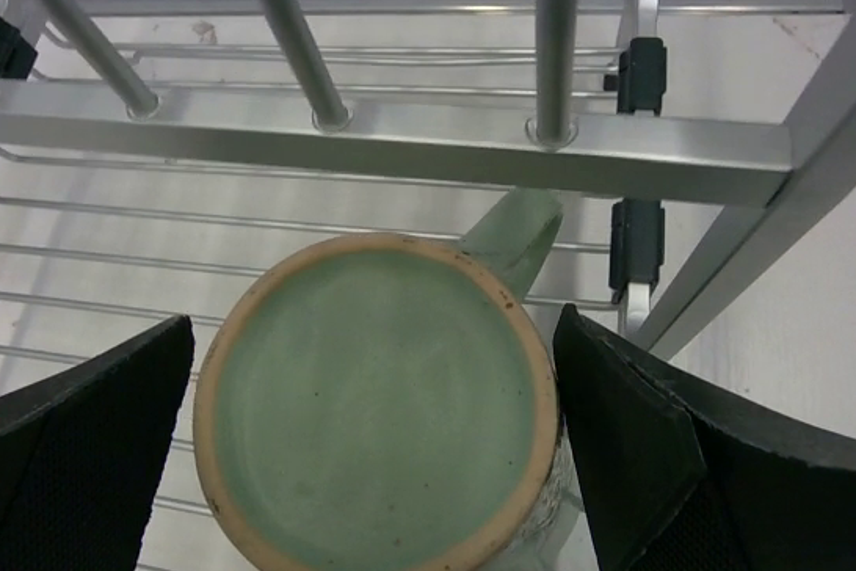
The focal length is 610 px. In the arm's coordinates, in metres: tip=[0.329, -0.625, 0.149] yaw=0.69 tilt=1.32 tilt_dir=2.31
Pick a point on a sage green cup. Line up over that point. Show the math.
Sage green cup: pixel (384, 454)
Spot straight below the gripper: (372, 359)
Gap right in the picture ≈ 0.009 m
Gap up in the picture ≈ -0.025 m
Picture right, in the arm's axes = (cos(yaw), sin(yaw)) = (cos(0.69), sin(0.69)) = (0.771, 0.637)
Picture up, in the arm's axes = (-sin(yaw), cos(yaw)) = (-0.637, 0.771)
Move = gap right × picture right + gap up × picture up = 0.009 × (0.771, 0.637) + (-0.025) × (-0.637, 0.771) = (0.023, -0.014) m
Goal = tip + move = (0.329, -0.625) + (0.023, -0.014) = (0.352, -0.639) m
Length of the move = √(0.023² + (-0.014)²) = 0.027 m
Lined up before moving (within 0.02 m)? 0.027 ≥ 0.02, so no
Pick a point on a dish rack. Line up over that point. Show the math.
Dish rack: pixel (157, 198)
Spot straight below the gripper: (372, 359)
Gap right in the picture ≈ -0.153 m
Gap up in the picture ≈ 0.139 m
Picture right, in the arm's axes = (cos(yaw), sin(yaw)) = (cos(0.69), sin(0.69)) = (0.771, 0.637)
Picture up, in the arm's axes = (-sin(yaw), cos(yaw)) = (-0.637, 0.771)
Move = gap right × picture right + gap up × picture up = -0.153 × (0.771, 0.637) + 0.139 × (-0.637, 0.771) = (-0.207, 0.010) m
Goal = tip + move = (0.329, -0.625) + (-0.207, 0.010) = (0.122, -0.615) m
Length of the move = √((-0.207)² + 0.010²) = 0.207 m
Lined up before moving (within 0.02 m)? 0.207 ≥ 0.02, so no
